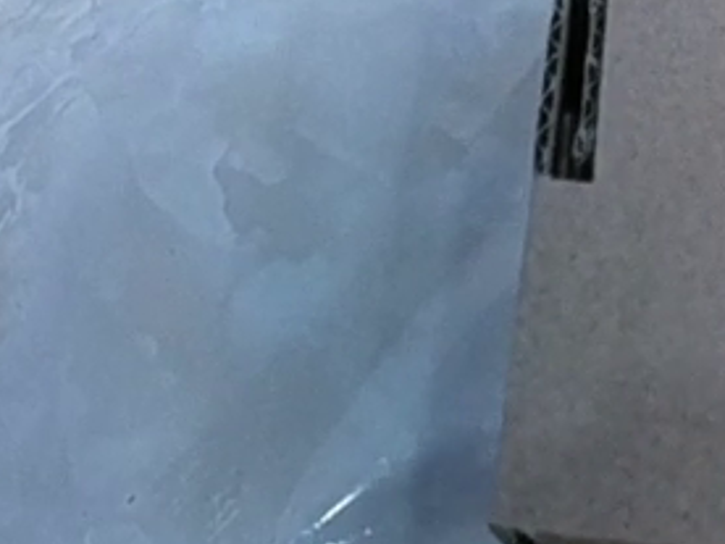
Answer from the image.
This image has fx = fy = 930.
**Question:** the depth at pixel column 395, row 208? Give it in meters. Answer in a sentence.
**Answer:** Along the camera's viewing axis, pixel column 395, row 208 is 0.140 meters out.

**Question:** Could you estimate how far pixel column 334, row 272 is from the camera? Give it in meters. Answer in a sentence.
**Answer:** The camera is separated from pixel column 334, row 272 by 0.138 meters.

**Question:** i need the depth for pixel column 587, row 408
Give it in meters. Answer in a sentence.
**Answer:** Pixel column 587, row 408 appears at a camera distance of 0.075 meters.

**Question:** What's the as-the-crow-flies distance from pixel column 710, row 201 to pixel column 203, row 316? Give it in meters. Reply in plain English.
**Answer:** Straight-line distance, pixel column 710, row 201 to pixel column 203, row 316: 0.082 meters.

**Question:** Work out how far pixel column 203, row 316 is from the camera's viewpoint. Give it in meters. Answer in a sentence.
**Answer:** In camera coordinates, pixel column 203, row 316 has a depth of 0.139 meters.

